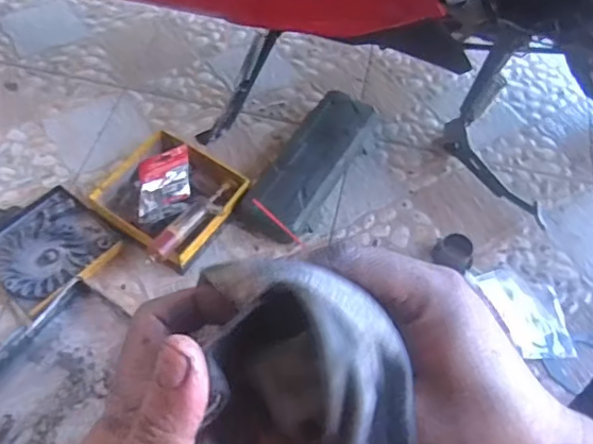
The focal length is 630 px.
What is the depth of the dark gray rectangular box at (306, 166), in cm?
100.2
